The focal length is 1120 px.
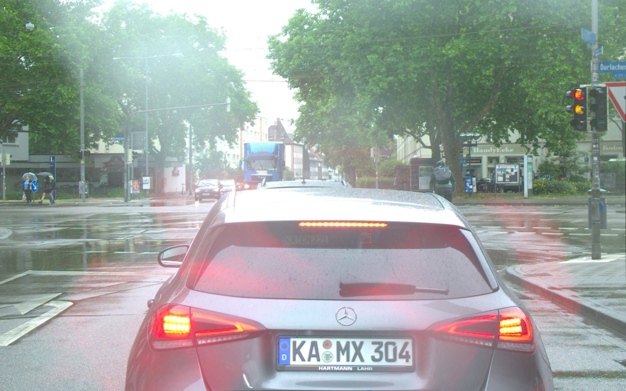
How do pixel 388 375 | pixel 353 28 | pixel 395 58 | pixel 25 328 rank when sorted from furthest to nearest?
pixel 353 28 > pixel 395 58 > pixel 25 328 > pixel 388 375

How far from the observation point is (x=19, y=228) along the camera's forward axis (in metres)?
33.2

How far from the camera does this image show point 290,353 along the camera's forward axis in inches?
167

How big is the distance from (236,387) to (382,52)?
5826 cm

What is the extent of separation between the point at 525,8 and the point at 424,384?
55935 mm

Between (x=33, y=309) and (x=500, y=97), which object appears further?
(x=500, y=97)

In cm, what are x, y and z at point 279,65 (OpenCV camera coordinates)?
(-195, -765, 6844)

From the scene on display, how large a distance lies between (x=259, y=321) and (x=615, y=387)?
4.76 m

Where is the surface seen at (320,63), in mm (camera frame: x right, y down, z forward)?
(594, -7942, 69423)

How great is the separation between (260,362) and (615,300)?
30.5ft

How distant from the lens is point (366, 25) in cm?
6517

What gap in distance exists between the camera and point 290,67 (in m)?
66.3

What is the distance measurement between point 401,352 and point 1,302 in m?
10.7

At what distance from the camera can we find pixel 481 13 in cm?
6894

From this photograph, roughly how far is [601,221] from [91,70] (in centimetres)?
6188

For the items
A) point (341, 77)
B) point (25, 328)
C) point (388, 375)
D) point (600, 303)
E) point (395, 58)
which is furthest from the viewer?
point (341, 77)

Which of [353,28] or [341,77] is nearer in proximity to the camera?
[353,28]

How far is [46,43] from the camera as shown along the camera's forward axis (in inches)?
3141

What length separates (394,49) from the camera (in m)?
60.8

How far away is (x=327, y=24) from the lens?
2588 inches

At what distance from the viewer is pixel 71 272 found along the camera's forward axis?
18.5 meters

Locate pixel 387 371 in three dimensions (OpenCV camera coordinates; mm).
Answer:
(290, 676, 4217)

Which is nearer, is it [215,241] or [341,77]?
[215,241]
